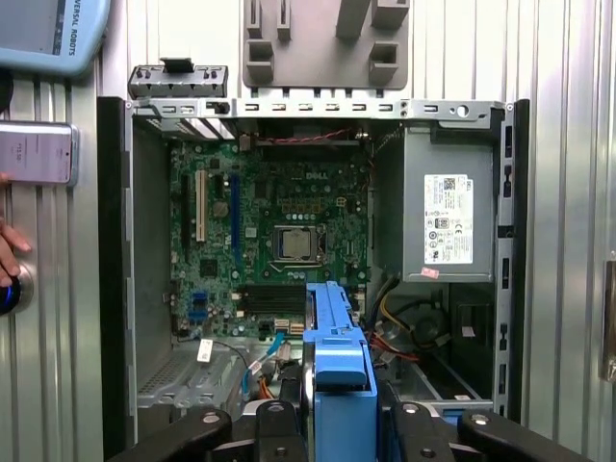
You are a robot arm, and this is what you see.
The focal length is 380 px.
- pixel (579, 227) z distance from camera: 490 millimetres
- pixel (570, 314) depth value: 494 millimetres
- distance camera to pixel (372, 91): 482 millimetres
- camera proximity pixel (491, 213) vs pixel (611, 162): pixel (491, 213)
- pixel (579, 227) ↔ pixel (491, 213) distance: 251 millimetres
